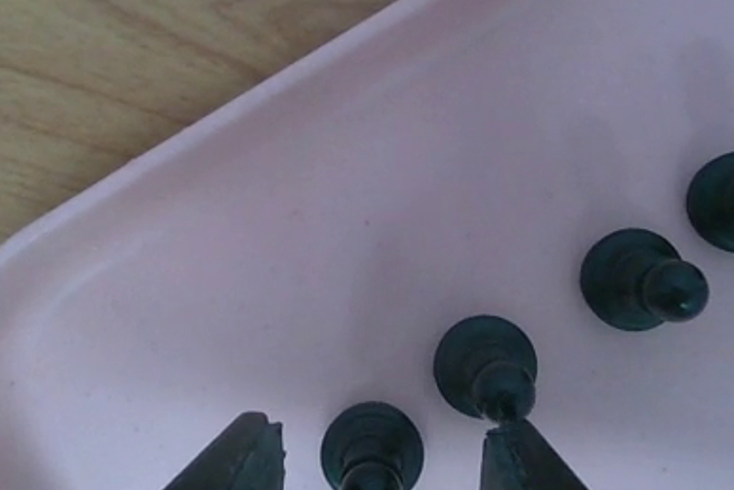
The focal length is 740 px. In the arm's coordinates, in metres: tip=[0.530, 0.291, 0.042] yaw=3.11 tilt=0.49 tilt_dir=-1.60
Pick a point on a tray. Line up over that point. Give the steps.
Tray: at (424, 176)
Spot straight below the gripper: (389, 436)
Gap right in the picture ≈ 0.005 m
Gap up in the picture ≈ 0.038 m
Picture right, in the arm's axes = (cos(yaw), sin(yaw)) = (cos(3.11), sin(3.11)) = (-1.000, 0.032)
Picture up, in the arm's axes = (-sin(yaw), cos(yaw)) = (-0.032, -1.000)
Move = gap right * picture right + gap up * picture up = 0.005 * (-1.000, 0.032) + 0.038 * (-0.032, -1.000) = (-0.006, -0.038) m
Goal = tip + move = (0.530, 0.291) + (-0.006, -0.038) = (0.524, 0.253) m
Distance to move = sqrt((-0.006)^2 + (-0.038)^2) = 0.038 m
Lined up before moving (within 0.02 m)? 0.038 >= 0.02, so no
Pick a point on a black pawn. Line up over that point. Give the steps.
Black pawn: at (638, 286)
Spot straight below the gripper: (389, 436)
Gap right in the picture ≈ 0.034 m
Gap up in the picture ≈ 0.022 m
Picture right, in the arm's axes = (cos(yaw), sin(yaw)) = (cos(3.11), sin(3.11)) = (-1.000, 0.032)
Picture up, in the arm's axes = (-sin(yaw), cos(yaw)) = (-0.032, -1.000)
Move = gap right * picture right + gap up * picture up = 0.034 * (-1.000, 0.032) + 0.022 * (-0.032, -1.000) = (-0.035, -0.021) m
Goal = tip + move = (0.530, 0.291) + (-0.035, -0.021) = (0.495, 0.270) m
Distance to move = sqrt((-0.035)^2 + (-0.021)^2) = 0.041 m
Lined up before moving (within 0.02 m)? 0.041 >= 0.02, so no
